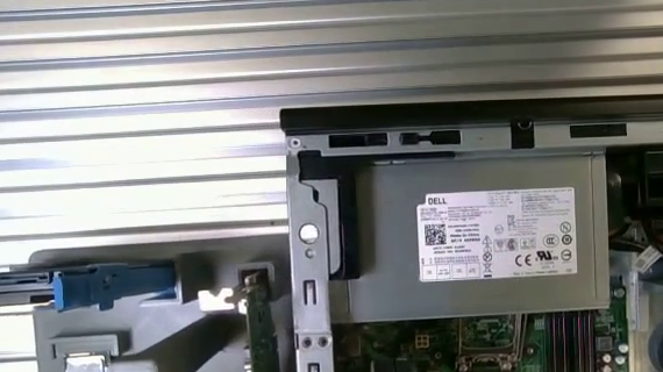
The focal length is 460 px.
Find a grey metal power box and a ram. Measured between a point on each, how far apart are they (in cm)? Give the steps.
Grey metal power box: pixel (477, 244), depth ~ 22.4 cm
Ram: pixel (259, 350), depth ~ 31.0 cm
Offset across the image ~ 14.3 cm
Depth offset = 31.0 - 22.4 = 8.6 cm
Straight-line distance = sqrt(offset across the image**2 + depth offset**2) = sqrt(14.3**2 + 8.6**2) = 16.7 cm
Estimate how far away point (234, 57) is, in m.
0.37
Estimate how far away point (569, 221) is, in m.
0.22
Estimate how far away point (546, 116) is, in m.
0.21
